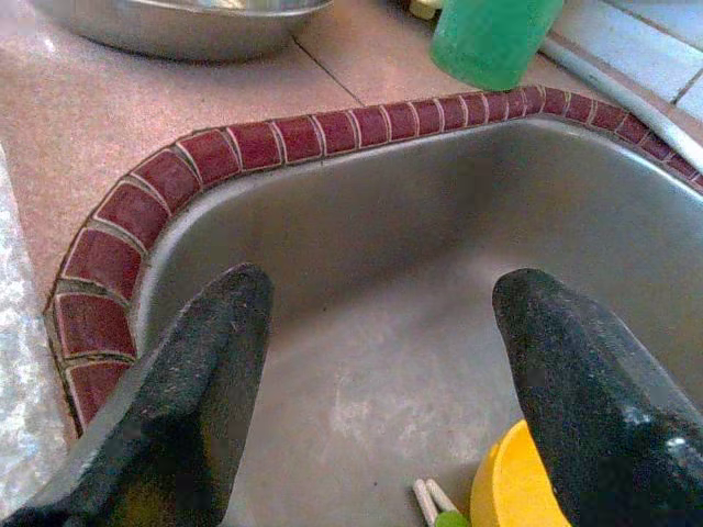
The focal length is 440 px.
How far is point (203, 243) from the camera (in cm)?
16.2
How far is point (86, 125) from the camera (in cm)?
15.1
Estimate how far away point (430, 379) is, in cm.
29.7
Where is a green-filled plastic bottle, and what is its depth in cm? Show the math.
Pixel: (487, 41)
Edges: (432, 45), (539, 45)
Span in the image = 539 - 432 = 107 px
Physical span: about 6.0 cm
Distance = focal length * physical span / span in the image = 440 * 6.0 / 107 = 24.7 cm
